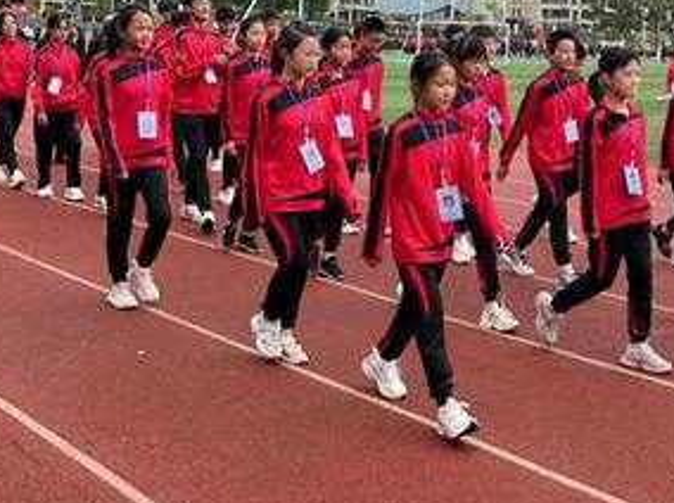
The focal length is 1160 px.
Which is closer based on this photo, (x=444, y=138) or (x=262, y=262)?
(x=444, y=138)

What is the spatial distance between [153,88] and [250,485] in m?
3.37

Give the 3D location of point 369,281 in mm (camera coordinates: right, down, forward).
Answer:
(224, 198, 8041)

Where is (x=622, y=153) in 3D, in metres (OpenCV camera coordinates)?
(1.46, -0.50, 5.86)

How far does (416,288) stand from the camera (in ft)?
16.4

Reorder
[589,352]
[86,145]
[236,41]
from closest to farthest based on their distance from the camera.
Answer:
[589,352] → [236,41] → [86,145]

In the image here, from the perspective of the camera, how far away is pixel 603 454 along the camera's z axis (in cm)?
477

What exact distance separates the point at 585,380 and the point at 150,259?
108 inches

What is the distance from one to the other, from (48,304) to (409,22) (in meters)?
72.8

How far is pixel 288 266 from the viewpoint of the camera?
583 centimetres

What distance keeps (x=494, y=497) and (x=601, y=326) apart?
109 inches

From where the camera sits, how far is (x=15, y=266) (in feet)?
27.3

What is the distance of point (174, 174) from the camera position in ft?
42.1

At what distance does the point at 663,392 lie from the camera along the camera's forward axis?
5.62 m

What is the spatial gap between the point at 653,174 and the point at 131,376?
9.88 m

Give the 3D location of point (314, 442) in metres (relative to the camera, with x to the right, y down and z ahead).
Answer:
(-0.09, 0.78, 4.89)

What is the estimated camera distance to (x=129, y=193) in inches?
281

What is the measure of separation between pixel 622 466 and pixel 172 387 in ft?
7.01

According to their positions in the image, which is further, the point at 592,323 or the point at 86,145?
the point at 86,145

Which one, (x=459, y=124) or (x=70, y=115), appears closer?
(x=459, y=124)

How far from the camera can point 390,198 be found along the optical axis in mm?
5162

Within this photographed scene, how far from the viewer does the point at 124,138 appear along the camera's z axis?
706 cm

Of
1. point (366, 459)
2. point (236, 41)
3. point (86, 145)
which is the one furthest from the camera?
point (86, 145)
